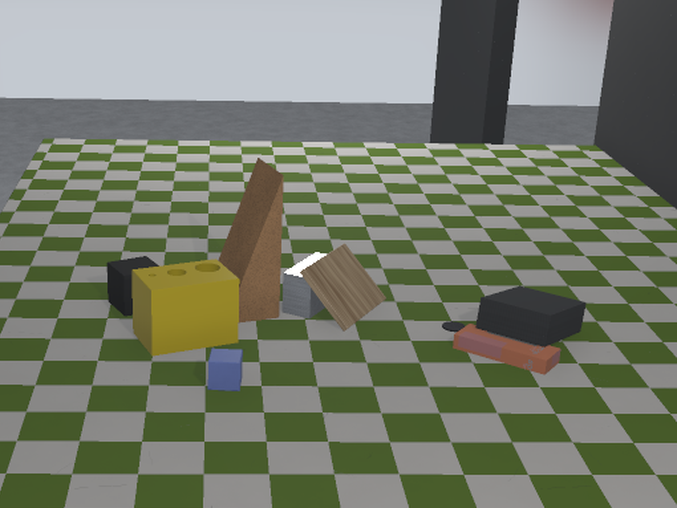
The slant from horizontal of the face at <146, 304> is 90 degrees.
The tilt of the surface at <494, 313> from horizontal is 80 degrees.
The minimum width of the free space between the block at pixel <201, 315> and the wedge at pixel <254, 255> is 0.004 m.
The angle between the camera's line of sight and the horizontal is 20 degrees.
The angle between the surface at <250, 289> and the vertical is 0 degrees.
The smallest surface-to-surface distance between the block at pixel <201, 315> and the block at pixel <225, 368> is 0.062 m.
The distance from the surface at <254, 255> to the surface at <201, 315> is 0.097 m.
